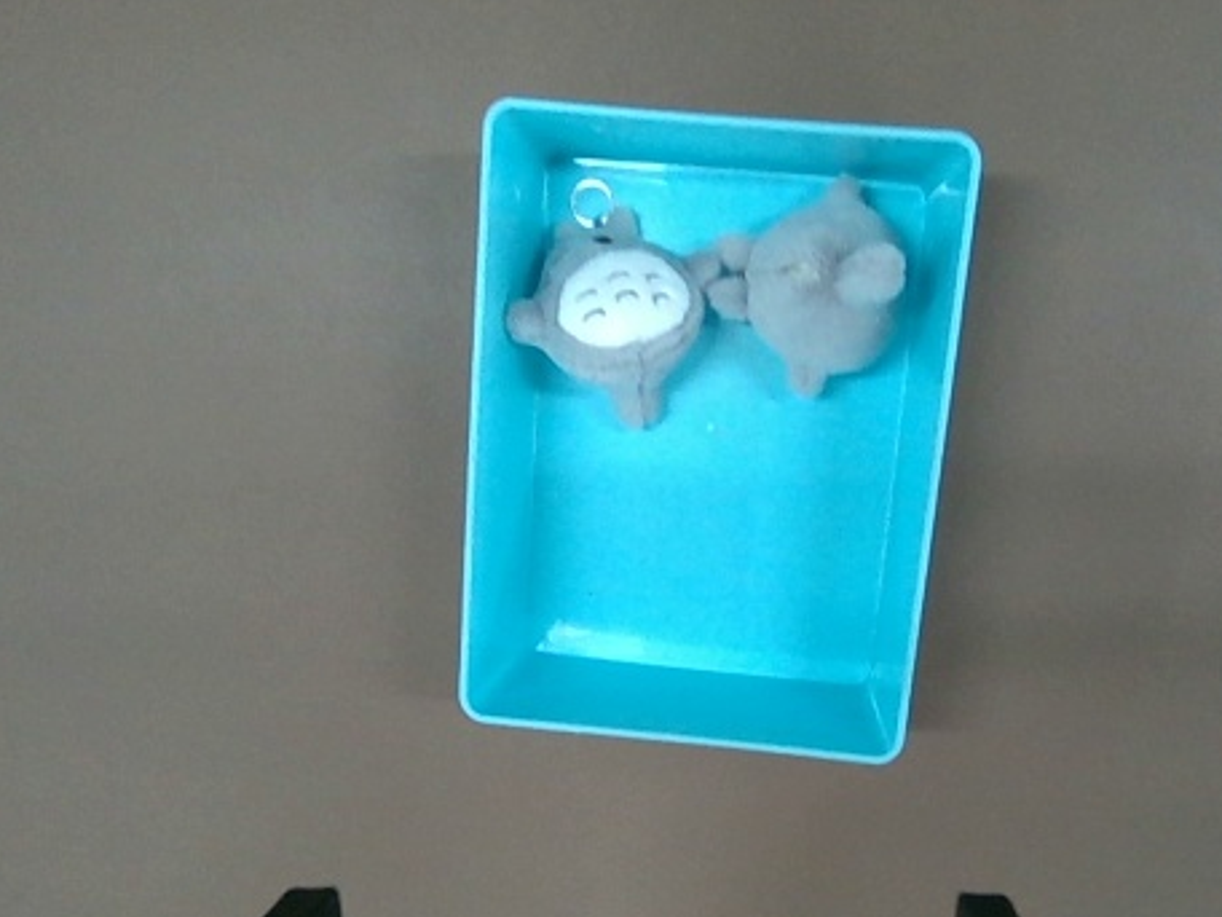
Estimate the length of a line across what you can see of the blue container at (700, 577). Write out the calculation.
Real size ≈ 32.5 cm
Edge pixels: (683, 741), (735, 119)
Apparent size = √((735 - 683)² + (741 - 119)²) = 624 px
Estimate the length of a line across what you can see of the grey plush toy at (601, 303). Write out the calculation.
Real size ≈ 9.0 cm
Edge pixels: (541, 271), (688, 349)
Apparent size = √((688 - 541)² + (349 - 271)²) = 166 px
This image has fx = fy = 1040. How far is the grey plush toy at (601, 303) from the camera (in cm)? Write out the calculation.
Distance from the camera = focal length · real size / apparent size = 1040 · 9.0 / 166 = 56.4 cm
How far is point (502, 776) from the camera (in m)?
0.685
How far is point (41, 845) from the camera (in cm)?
71.3
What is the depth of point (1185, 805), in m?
0.664
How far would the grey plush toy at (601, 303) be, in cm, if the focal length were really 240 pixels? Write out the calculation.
Distance from the camera = focal length · real size / apparent size = 240 · 9.0 / 166 = 13.0 cm
